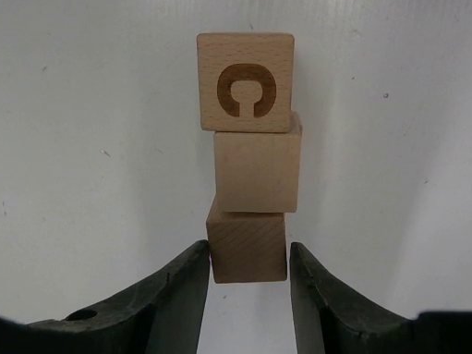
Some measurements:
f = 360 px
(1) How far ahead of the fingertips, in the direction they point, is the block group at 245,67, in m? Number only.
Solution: 0.023
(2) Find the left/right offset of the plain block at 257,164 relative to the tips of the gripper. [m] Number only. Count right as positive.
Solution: 0.004
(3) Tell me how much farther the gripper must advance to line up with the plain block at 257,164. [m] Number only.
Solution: 0.010
